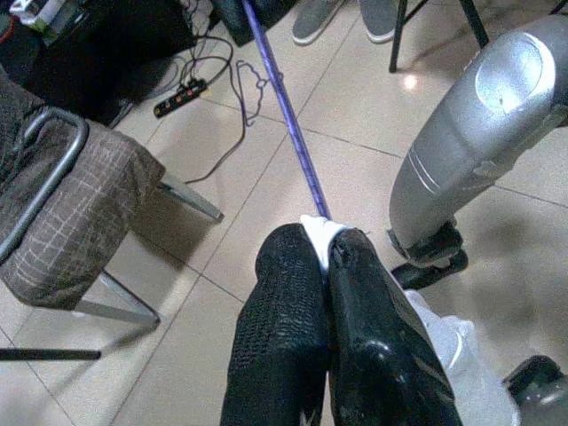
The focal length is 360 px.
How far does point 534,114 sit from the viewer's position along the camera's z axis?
0.263 m

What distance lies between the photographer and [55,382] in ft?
3.710

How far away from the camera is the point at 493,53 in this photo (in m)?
0.279

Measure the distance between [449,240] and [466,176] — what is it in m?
0.194

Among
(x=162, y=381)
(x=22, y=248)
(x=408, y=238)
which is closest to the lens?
(x=408, y=238)

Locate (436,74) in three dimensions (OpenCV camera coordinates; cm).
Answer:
(43.4, -40.2, 103.1)

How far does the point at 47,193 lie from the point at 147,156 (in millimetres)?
228

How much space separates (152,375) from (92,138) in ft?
2.163

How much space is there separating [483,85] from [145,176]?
737 millimetres

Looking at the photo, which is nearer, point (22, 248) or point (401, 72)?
point (22, 248)

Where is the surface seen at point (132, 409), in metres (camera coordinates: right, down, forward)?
(-0.421, 0.539, 0.996)

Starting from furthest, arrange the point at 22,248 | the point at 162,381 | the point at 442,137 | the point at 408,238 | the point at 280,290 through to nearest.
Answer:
the point at 162,381
the point at 22,248
the point at 408,238
the point at 442,137
the point at 280,290

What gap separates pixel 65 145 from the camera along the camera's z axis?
86.4cm

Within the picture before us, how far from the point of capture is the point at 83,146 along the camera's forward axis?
0.829 meters

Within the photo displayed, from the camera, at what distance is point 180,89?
57.17 inches

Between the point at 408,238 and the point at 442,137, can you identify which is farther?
the point at 408,238

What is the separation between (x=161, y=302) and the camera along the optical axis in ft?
3.583

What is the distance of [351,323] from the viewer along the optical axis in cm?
6.0

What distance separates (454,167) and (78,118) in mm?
877

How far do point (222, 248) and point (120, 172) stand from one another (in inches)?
15.44

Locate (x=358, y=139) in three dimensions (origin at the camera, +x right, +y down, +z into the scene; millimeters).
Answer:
(213, -216, 1044)

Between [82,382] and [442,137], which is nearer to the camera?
[442,137]

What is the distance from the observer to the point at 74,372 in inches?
44.02
